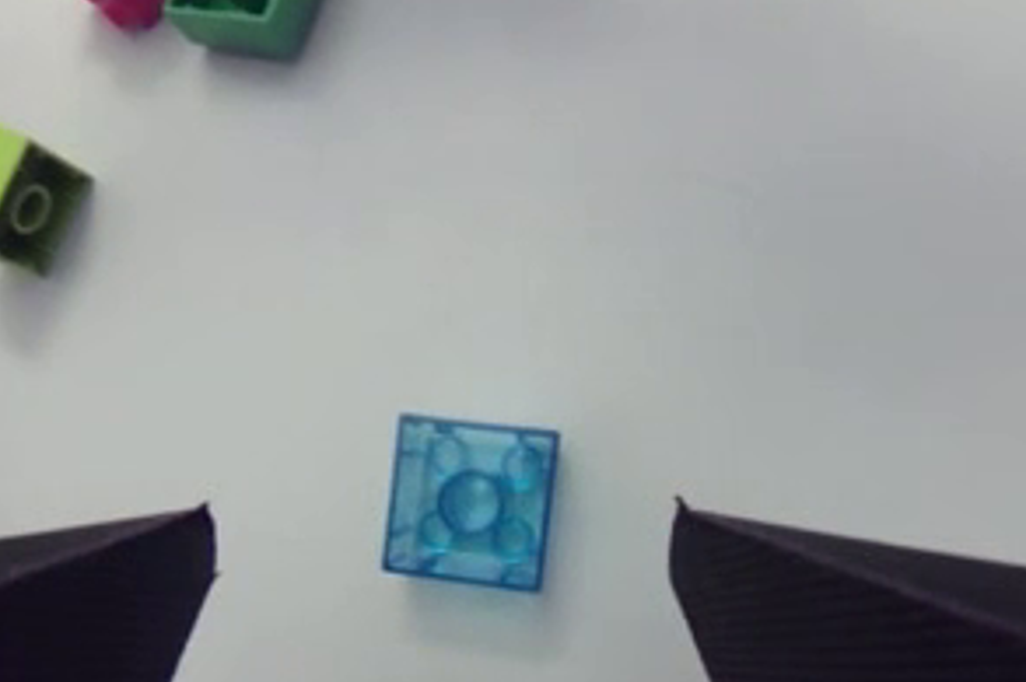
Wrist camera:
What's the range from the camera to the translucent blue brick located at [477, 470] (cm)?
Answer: about 16.1 centimetres
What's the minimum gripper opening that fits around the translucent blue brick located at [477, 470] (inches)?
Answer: about 1.2 inches
